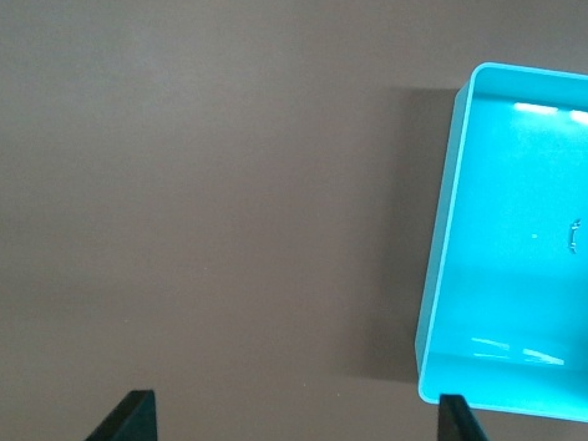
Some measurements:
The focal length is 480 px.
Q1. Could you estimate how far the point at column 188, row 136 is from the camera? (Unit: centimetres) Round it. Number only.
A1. 55

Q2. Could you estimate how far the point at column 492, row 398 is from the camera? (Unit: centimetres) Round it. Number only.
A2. 46

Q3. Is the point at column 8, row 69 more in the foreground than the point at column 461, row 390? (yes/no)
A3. No.

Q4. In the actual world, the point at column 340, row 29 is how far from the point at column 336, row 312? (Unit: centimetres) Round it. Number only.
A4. 31

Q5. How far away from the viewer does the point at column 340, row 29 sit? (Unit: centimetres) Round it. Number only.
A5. 51

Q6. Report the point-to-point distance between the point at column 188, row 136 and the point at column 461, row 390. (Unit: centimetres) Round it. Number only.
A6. 40

